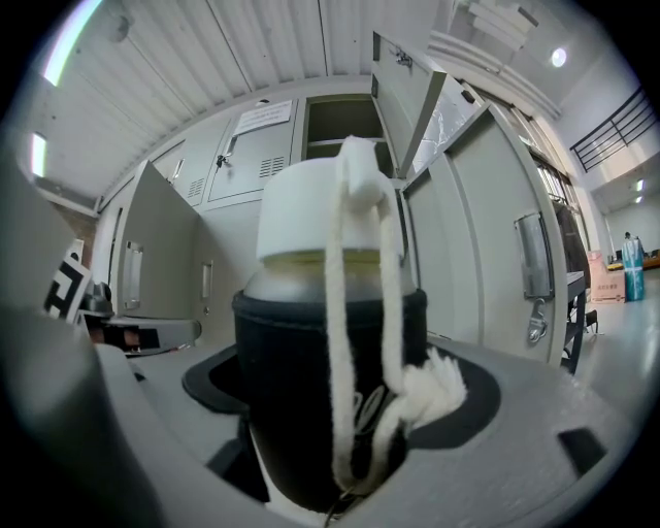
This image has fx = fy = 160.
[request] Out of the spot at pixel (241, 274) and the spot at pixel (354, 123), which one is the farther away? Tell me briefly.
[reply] That's the spot at pixel (354, 123).
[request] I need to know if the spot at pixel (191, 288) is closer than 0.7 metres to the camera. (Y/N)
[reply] Y.
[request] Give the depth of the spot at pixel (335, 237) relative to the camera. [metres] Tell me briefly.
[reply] Close to 0.069 metres.
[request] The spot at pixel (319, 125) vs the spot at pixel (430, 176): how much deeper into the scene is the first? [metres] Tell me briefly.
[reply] 0.275 metres farther.
